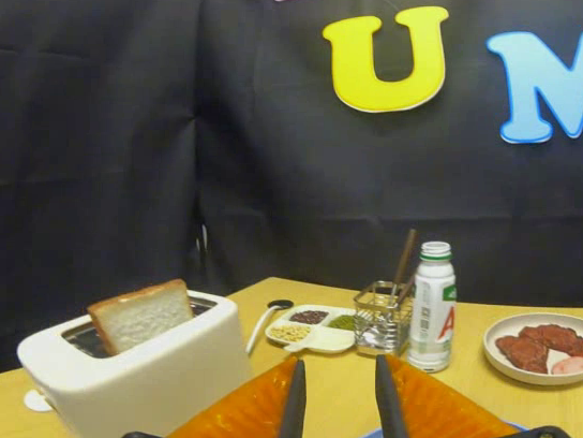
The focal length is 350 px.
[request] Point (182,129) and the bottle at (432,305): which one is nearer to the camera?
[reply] bottle at (432,305)
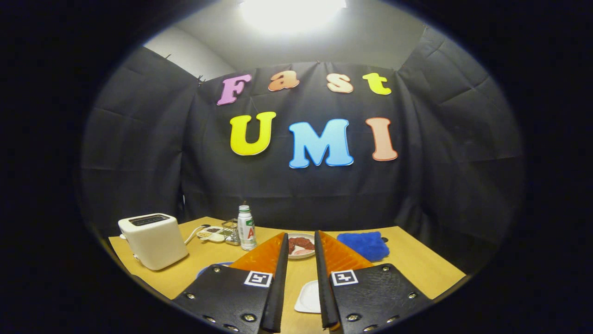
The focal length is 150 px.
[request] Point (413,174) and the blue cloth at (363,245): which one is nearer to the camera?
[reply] blue cloth at (363,245)
